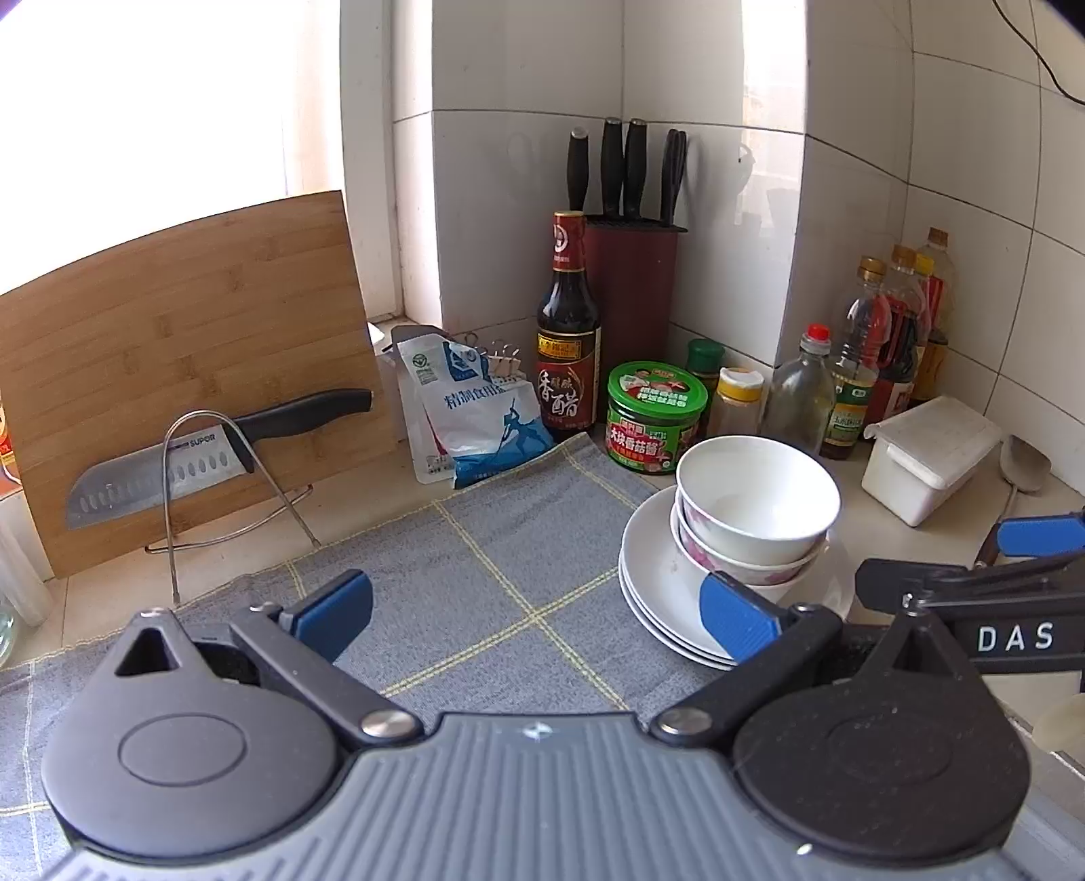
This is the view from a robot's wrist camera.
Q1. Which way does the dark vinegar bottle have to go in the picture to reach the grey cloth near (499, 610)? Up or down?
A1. Down

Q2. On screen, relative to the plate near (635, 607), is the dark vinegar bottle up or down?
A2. Up

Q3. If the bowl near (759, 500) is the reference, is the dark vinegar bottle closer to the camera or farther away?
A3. Farther

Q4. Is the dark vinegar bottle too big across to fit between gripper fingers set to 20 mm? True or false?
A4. True

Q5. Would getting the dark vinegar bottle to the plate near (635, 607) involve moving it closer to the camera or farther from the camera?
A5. Closer

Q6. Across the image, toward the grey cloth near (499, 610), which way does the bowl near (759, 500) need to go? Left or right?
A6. Left

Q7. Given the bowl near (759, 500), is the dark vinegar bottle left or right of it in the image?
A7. Left

